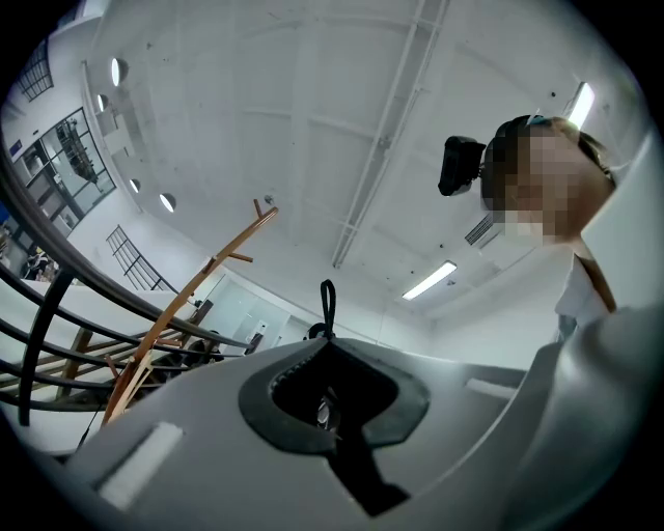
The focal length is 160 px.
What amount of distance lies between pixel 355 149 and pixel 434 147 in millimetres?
1006

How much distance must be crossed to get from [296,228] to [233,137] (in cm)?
220.6

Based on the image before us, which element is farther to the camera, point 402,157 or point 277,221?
point 277,221

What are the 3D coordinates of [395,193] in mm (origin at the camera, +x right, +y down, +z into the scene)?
(937, -970, 2030)

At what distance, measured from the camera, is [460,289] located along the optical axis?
8.609 feet

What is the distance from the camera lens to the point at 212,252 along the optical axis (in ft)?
10.46

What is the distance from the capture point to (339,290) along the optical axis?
338.9 centimetres

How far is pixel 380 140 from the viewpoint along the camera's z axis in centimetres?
160.4

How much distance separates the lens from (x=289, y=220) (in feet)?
10.66

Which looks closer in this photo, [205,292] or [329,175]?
[329,175]

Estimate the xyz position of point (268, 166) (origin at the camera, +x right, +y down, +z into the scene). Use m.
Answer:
(-1.111, -1.723, 2.477)

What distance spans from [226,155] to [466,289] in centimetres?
550.6

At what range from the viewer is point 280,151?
7.236 ft

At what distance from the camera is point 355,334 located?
305.2 cm

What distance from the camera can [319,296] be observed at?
3.27m

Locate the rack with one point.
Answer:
(175, 306)

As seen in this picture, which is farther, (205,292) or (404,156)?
(205,292)

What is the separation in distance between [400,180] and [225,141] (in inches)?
125.66

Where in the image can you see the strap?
[328,306]
